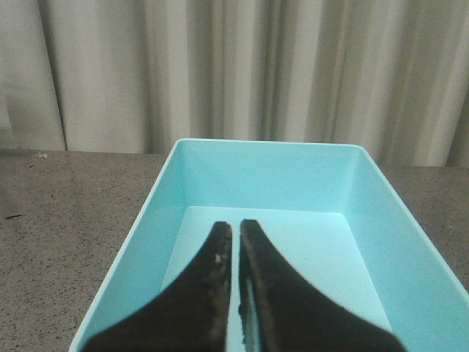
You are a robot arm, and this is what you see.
**Question:** The gripper must shift which way to line up with the blue box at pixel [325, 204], left or right?
**Answer:** right

**Question:** By how much should the gripper move forward to bring its tips level with the blue box? No need to be exact.
**Answer:** 34 cm

